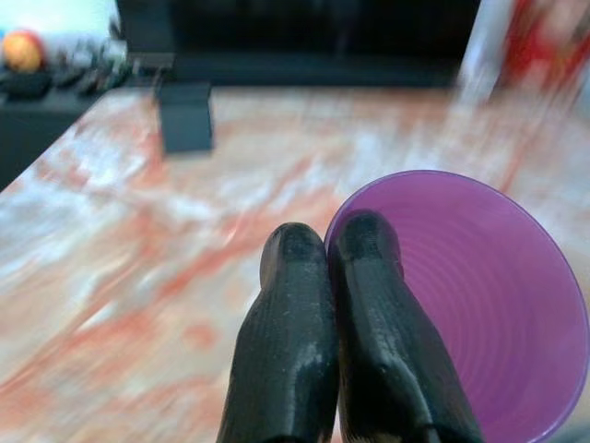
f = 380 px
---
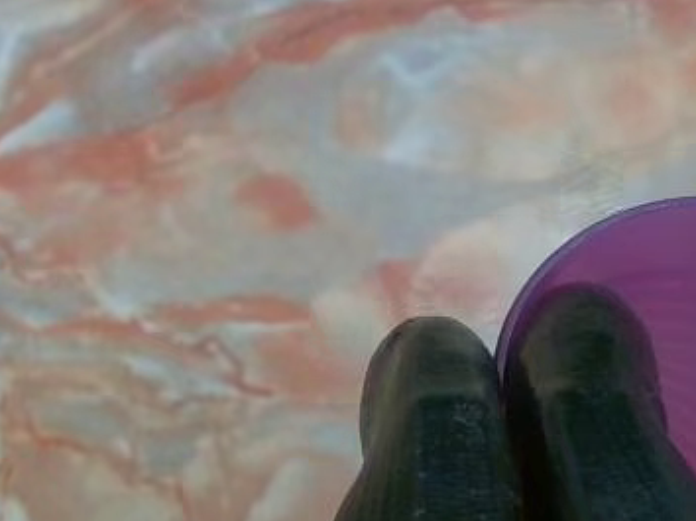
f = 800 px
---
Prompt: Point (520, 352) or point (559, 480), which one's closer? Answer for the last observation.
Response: Point (559, 480)

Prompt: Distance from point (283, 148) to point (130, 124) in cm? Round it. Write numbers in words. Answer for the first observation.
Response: Twenty-four centimetres

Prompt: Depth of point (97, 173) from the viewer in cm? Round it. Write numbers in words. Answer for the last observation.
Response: Twenty-six centimetres

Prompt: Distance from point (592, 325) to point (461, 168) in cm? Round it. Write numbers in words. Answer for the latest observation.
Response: Eighteen centimetres

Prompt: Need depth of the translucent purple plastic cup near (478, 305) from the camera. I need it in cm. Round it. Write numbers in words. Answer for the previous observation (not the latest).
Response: Thirteen centimetres

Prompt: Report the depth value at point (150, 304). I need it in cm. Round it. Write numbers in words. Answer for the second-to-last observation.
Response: Thirty centimetres

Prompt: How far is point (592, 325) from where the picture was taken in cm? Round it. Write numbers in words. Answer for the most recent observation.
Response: Nine centimetres

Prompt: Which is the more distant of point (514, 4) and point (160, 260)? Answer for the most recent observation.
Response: Point (514, 4)

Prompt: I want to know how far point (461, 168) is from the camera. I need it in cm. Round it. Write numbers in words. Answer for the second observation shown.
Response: Twenty-seven centimetres

